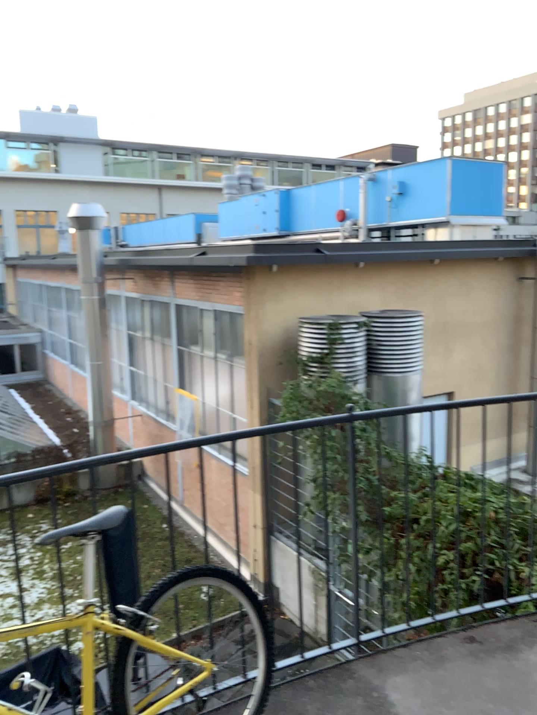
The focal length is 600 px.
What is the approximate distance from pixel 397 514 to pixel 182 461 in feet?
3.23

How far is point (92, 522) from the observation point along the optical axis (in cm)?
190

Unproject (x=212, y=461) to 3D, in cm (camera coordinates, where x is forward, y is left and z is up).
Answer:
(214, 20, -40)

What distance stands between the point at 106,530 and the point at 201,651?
0.57 meters

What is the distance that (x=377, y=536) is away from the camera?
250 cm

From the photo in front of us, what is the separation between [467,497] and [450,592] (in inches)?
17.0

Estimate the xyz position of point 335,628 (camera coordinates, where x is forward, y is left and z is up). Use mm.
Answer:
(2465, -281, -1150)

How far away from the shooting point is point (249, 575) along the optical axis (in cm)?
225

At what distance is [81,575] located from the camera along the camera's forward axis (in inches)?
73.0

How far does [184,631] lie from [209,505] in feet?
1.43

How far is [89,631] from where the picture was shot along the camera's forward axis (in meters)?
1.78

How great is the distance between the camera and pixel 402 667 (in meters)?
2.38

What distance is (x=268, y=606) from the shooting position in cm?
229

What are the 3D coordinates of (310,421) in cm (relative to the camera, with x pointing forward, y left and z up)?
(228, -16, -28)

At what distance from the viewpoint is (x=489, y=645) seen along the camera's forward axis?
251 cm

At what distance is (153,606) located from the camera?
2.04 meters
